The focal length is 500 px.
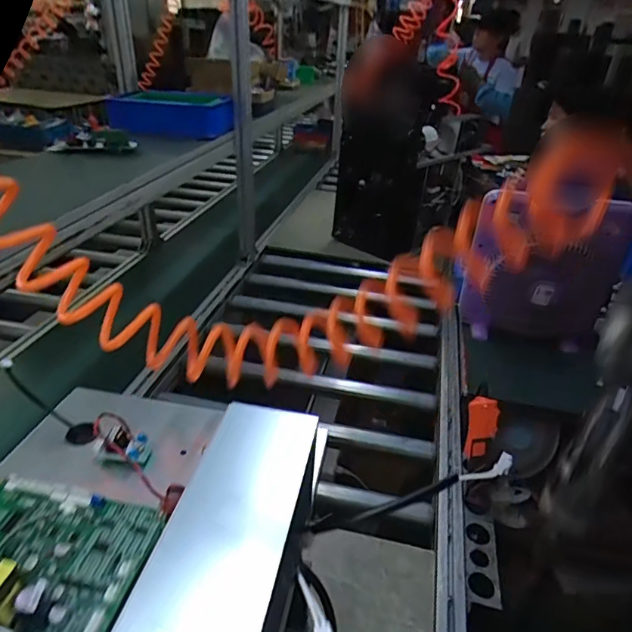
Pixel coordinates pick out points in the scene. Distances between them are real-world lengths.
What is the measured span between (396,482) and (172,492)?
0.89 meters

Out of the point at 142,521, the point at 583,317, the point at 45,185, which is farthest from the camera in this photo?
the point at 583,317

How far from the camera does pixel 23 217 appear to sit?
1.11 m

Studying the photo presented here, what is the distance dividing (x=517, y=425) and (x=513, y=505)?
25.1 cm

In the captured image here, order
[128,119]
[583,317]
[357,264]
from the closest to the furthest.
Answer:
[128,119] < [583,317] < [357,264]

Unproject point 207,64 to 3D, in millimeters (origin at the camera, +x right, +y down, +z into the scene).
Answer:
(-304, -705, 1400)

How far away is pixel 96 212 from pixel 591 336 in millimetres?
1079

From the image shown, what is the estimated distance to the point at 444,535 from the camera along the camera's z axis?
78.8cm

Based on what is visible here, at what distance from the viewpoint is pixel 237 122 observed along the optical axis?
4.311 feet

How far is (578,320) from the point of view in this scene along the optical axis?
1397mm

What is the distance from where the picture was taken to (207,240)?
4.864 ft

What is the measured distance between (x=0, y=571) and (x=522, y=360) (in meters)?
1.12

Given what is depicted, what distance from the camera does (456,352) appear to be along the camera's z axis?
3.912 ft

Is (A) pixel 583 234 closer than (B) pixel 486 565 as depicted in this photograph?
Yes

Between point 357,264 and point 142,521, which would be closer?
point 142,521

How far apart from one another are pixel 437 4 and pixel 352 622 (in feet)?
7.24

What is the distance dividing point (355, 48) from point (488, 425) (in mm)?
1940

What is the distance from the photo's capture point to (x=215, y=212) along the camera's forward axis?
4.777 feet

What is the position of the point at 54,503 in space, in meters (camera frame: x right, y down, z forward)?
(-0.208, 0.149, 0.397)

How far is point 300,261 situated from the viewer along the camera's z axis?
1.55m

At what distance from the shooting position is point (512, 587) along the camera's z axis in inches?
52.64

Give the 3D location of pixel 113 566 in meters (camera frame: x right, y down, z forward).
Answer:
(-0.145, 0.179, 0.357)

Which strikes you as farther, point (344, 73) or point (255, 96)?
point (344, 73)
